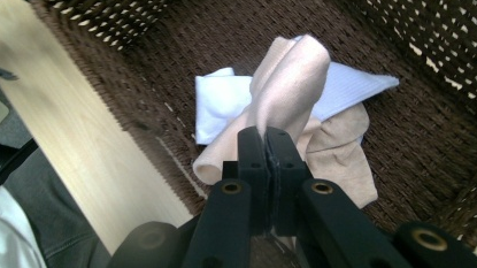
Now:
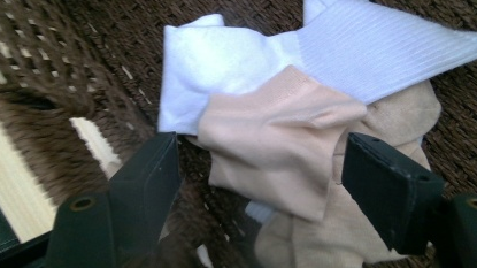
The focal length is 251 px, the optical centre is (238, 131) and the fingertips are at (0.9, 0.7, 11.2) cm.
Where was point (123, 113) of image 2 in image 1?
[176, 132]
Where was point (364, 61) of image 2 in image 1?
[321, 94]
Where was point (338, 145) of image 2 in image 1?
[309, 146]
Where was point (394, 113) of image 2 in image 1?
[340, 124]
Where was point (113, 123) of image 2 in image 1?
[172, 138]
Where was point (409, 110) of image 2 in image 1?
[349, 122]
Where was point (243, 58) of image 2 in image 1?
[247, 95]
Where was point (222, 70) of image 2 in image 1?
[235, 103]
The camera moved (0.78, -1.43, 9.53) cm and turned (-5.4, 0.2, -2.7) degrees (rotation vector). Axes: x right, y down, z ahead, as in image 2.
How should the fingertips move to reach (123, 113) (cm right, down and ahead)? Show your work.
Match in image 1: (176, 132)
Lens distortion: small
With the camera's turn undone = (176, 132) rotated by (5.4, -0.2, 2.7) degrees = (175, 105)
Parallax in x = 175 − 123 = 52 px
Pixels from centre = 175 − 238 = -63 px
Depth = (focal length × move right − pixels from centre × move ahead) ÷ parallax = (251 × 0.78 − (-63) × 9.53) ÷ 52 = (195.78 − (-600.39)) ÷ 52 = 796.17 ÷ 52 = 15.3 cm
Right of the camera = (x − centre x) × depth ÷ focal length = (123 − 238) × 15.3 ÷ 251 = -7.0 cm
Down from the camera = (y − centre y) × depth ÷ focal length = (113 − 131) × 15.3 ÷ 251 = -1.1 cm
Offset = (right, down, depth) − fingertips = (-7.0, -1.1, 15.3) − (0.9, 0.7, 11.2) = (-7.9, -1.8, 4.1) cm
Would closing now pinch that exact spot? no
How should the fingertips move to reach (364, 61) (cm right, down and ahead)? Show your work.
Match in image 1: (321, 94)
Lens distortion: small
With the camera's turn undone = (321, 94) rotated by (5.4, -0.2, 2.7) degrees = (324, 74)
Parallax in x = 324 − 364 = -40 px
Pixels from centre = 324 − 238 = 86 px
Depth = (focal length × move right − pixels from centre × move ahead) ÷ parallax = (251 × 0.78 − 86 × 9.53) ÷ (-40) = (195.78 − 819.58) ÷ (-40) = -623.8 ÷ (-40) = 15.6 cm
Right of the camera = (x − centre x) × depth ÷ focal length = (364 − 238) × 15.6 ÷ 251 = 7.8 cm
Down from the camera = (y − centre y) × depth ÷ focal length = (61 − 131) × 15.6 ÷ 251 = -4.4 cm
Offset = (right, down, depth) − fingertips = (7.8, -4.4, 15.6) − (0.9, 0.7, 11.2) = (6.9, -5.1, 4.4) cm
Would closing now pinch that exact spot? no
